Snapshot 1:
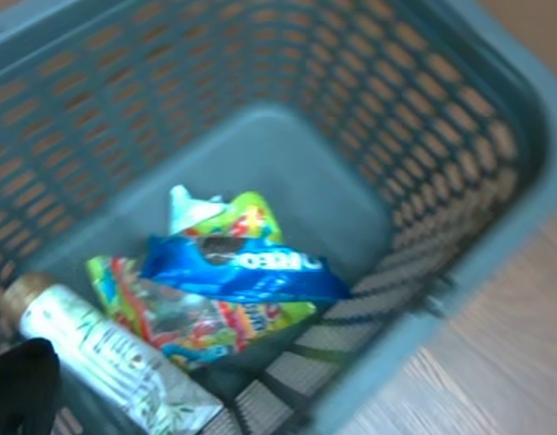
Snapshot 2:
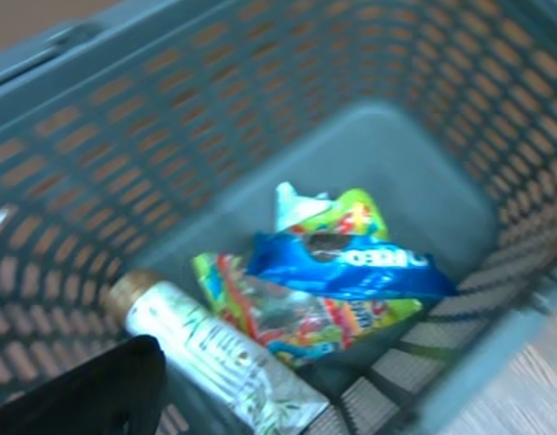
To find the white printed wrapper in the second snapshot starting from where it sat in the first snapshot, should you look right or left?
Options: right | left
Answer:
right
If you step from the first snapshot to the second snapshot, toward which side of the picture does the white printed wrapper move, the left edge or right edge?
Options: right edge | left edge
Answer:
right edge
